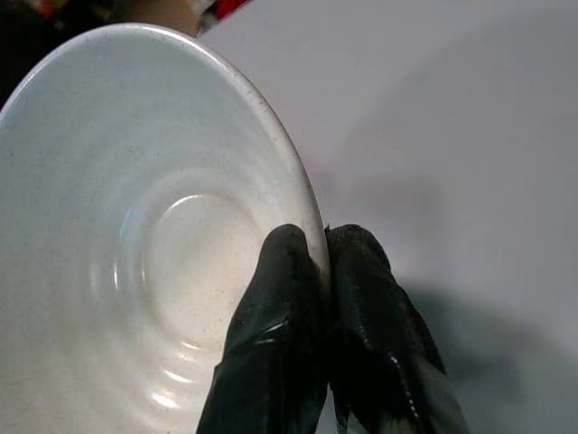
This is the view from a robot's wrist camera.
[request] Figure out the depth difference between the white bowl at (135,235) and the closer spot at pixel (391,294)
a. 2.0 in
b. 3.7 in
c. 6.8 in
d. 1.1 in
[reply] b.
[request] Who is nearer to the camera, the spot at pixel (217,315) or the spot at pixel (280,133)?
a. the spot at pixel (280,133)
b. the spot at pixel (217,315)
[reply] a.
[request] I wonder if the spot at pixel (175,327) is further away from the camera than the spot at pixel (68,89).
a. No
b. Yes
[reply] b.
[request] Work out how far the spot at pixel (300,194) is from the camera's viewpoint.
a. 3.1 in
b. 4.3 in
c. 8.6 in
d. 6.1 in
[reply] a.
